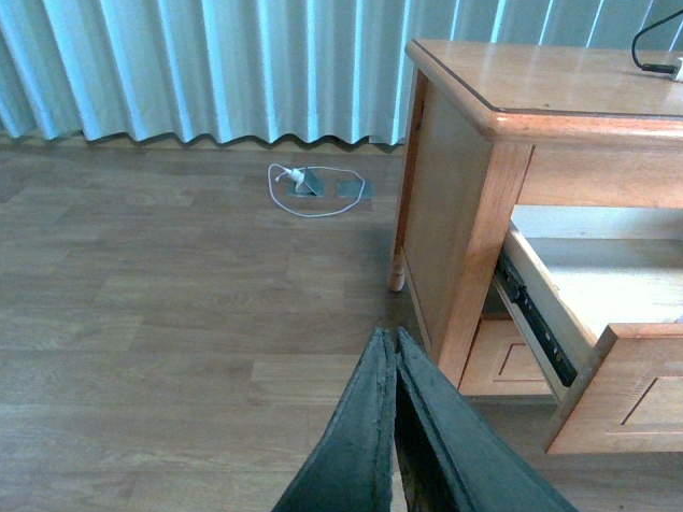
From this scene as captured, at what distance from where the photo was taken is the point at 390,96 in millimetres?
1577

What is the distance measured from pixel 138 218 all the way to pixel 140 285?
31.4cm

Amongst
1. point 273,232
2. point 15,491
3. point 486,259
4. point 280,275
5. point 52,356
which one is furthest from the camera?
point 273,232

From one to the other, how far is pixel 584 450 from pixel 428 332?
307 millimetres

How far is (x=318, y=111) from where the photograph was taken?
1.622m

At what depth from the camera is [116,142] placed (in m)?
1.671

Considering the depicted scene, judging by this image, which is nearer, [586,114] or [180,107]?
[586,114]

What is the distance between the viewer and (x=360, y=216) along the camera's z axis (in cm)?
126.8

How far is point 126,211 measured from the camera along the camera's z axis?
4.048 feet

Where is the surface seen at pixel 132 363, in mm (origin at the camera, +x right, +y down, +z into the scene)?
(-383, 197, 780)

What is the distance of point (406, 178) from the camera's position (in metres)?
0.789

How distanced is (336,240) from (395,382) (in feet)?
3.527

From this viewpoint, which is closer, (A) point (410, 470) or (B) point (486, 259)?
(A) point (410, 470)

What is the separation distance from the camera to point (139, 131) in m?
1.606

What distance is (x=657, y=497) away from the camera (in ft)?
1.972

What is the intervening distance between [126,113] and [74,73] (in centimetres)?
19.2

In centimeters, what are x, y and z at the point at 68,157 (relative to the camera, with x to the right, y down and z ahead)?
(-98.5, -35.5, 153.9)

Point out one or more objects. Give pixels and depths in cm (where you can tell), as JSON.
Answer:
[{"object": "thin white cord", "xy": [316, 189]}, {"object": "wood-plank floor", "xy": [159, 298], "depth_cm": 92.9}]
